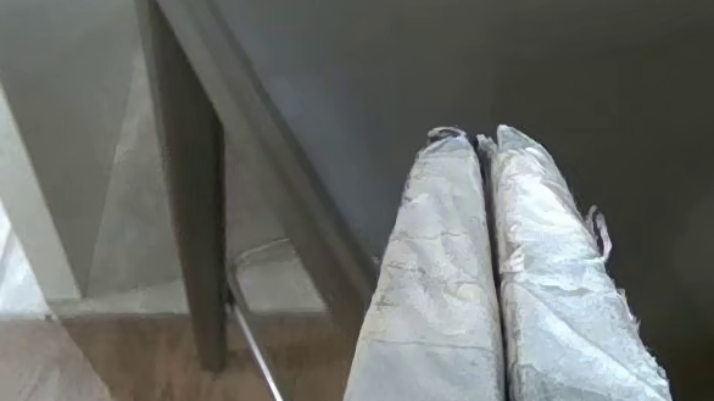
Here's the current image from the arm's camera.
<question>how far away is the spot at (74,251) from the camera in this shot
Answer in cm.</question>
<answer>Depth: 88.0 cm.</answer>
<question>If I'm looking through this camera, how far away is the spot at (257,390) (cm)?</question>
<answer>Roughly 87.5 cm from the viewpoint.</answer>
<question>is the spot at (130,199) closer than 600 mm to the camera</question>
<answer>no</answer>
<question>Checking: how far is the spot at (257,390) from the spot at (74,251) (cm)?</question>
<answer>Around 24.9 cm.</answer>
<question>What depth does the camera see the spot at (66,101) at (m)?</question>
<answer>About 0.845 m.</answer>
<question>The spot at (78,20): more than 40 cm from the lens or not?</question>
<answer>yes</answer>
